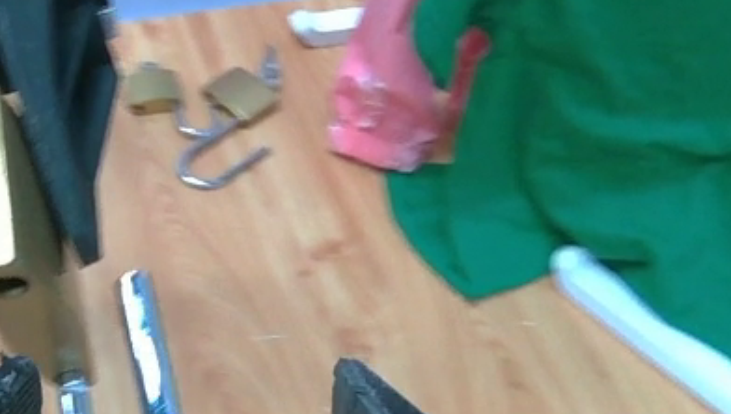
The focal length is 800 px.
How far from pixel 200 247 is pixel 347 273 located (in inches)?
4.62

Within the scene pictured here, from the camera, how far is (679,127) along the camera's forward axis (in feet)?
1.923

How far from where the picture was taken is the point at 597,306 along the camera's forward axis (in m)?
0.641

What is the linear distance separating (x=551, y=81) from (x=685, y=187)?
122 mm

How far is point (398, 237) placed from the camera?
667mm

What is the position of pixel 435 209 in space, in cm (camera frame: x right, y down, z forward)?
(5.4, 0.3, 67.6)

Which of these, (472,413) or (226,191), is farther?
(226,191)

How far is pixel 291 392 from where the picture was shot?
556 millimetres

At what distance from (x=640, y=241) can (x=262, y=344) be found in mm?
281

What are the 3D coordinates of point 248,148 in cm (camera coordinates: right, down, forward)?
(-10.3, -5.1, 70.2)

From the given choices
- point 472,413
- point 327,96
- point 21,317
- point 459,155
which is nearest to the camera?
point 21,317

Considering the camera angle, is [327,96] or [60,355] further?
[327,96]

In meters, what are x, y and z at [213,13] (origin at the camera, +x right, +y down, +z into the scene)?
(-0.156, -0.196, 0.818)

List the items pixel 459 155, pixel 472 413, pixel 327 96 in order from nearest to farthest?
pixel 472 413 < pixel 459 155 < pixel 327 96

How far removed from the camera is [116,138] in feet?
2.242

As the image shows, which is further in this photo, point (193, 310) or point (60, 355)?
point (193, 310)

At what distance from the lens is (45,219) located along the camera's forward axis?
0.582 feet

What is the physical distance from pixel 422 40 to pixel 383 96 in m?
0.109

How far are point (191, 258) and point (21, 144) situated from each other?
445 millimetres

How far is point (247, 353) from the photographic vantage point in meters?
0.570

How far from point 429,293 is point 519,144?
12.9cm

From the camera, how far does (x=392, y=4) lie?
2.006ft

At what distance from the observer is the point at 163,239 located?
62.1cm
